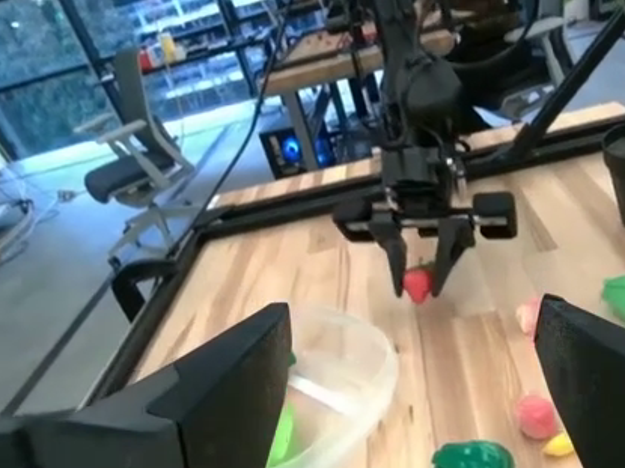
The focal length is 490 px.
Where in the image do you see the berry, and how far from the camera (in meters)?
(416, 280), 0.467 meters

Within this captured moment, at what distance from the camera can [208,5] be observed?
4269mm

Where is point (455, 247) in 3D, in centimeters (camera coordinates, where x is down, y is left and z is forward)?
(1.3, -14.0, 46.6)

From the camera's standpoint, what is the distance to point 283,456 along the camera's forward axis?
0.351 m

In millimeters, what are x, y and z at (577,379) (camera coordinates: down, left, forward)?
(27, -48, 84)

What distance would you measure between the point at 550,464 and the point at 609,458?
11.63 inches

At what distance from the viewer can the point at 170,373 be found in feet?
0.242

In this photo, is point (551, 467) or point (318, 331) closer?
point (551, 467)

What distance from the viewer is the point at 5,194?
4.494 meters

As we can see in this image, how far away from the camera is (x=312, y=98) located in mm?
3103

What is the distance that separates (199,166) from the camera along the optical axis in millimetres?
3710

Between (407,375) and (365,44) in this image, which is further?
(365,44)

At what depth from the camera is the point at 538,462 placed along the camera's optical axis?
32.2 cm

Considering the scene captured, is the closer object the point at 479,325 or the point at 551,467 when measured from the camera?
the point at 551,467

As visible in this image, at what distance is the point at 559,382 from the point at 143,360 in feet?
1.824

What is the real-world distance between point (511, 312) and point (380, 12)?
1.142 ft

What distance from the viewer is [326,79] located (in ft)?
6.554

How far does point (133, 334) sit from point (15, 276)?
306.1 cm
